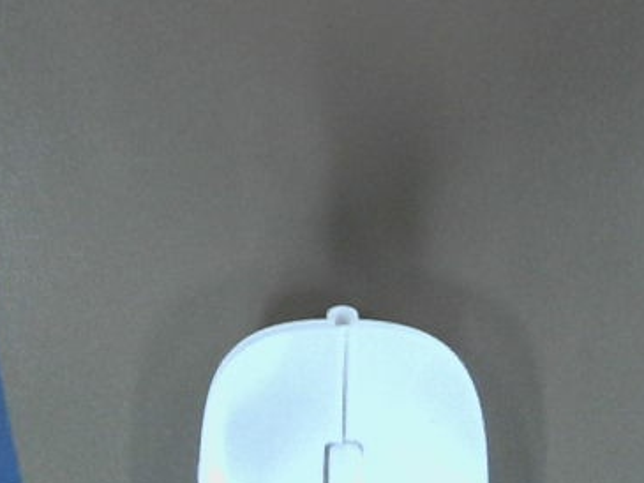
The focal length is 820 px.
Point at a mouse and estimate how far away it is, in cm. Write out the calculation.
Pixel: (343, 434)
Edges: (202, 427), (484, 427)
Apparent span = 484 − 202 = 282 px
Physical span ≈ 5.5 cm
Distance = focal length × physical span / apparent span = 820 × 5.5 / 282 = 16.0 cm
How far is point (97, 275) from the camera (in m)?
0.176
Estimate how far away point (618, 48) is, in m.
0.154
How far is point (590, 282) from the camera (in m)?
0.172
